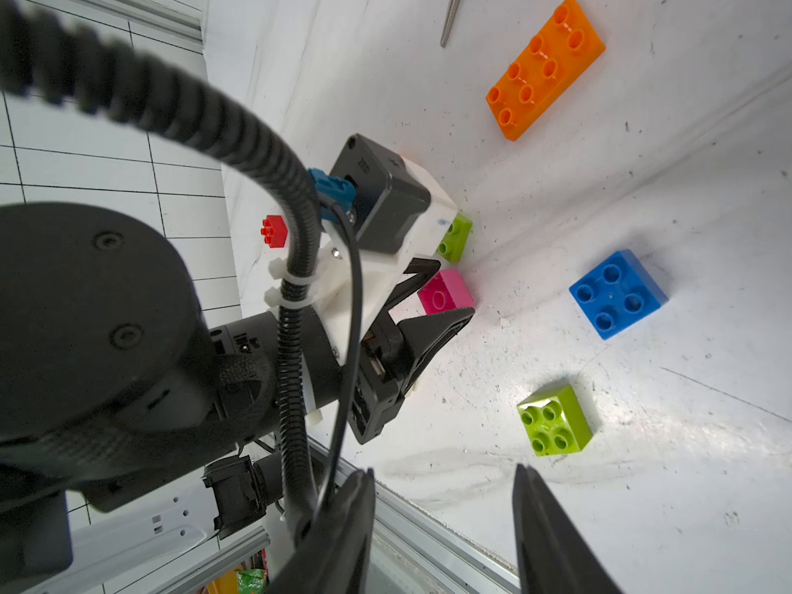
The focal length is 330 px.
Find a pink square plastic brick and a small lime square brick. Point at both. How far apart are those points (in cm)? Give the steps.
Pink square plastic brick: at (444, 293), depth ≈ 24.4 cm
Small lime square brick: at (550, 411), depth ≈ 19.9 cm
Gap across the image ≈ 9.2 cm
Depth gap = 24.4 - 19.9 = 4.5 cm
Total distance = √(gap across the image² + depth gap²) = √(9.2² + 4.5²) = 10.2 cm
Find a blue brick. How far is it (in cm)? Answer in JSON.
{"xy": [616, 293], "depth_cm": 16.6}
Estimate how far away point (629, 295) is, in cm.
16.0
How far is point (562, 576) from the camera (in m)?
0.062
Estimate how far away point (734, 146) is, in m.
0.143
